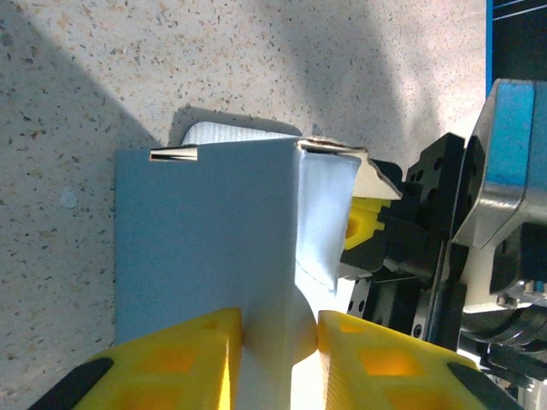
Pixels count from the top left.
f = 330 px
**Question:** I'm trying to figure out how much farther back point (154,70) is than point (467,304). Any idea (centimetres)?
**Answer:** 5.0 centimetres

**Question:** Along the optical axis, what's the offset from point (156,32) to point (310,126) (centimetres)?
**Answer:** 9.2 centimetres

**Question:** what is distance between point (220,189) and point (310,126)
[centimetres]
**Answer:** 18.4 centimetres

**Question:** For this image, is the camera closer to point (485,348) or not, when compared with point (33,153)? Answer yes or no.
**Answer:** no

